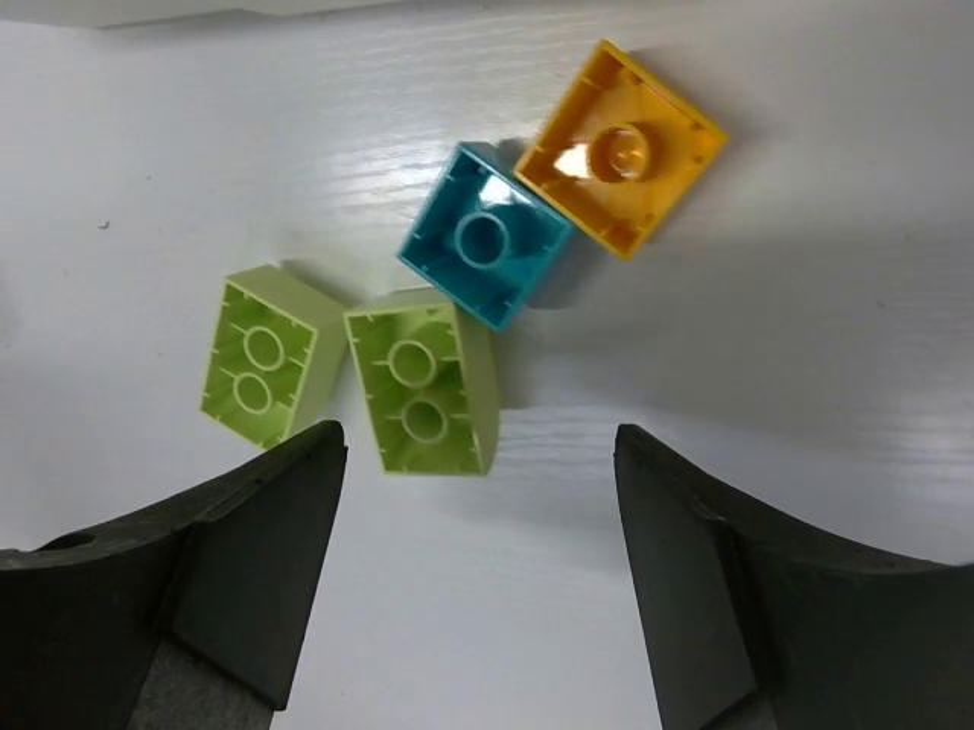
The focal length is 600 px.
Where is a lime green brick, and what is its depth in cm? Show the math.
Location: (279, 341)
Endpoints: (258, 445), (293, 278)
Size in the image = sqrt((293 - 258)^2 + (445 - 278)^2) = 171 px
True size ≈ 5.0 cm
Distance from the camera = focal length * true size / size in the image = 600 * 5.0 / 171 = 17.5 cm
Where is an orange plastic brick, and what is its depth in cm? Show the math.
Location: (620, 151)
Endpoints: (559, 107), (678, 199)
Size in the image = sqrt((678 - 559)^2 + (199 - 107)^2) = 150 px
True size ≈ 3.1 cm
Distance from the camera = focal length * true size / size in the image = 600 * 3.1 / 150 = 12.4 cm
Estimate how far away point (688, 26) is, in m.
0.128
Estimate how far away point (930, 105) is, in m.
0.120
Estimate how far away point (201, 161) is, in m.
0.178
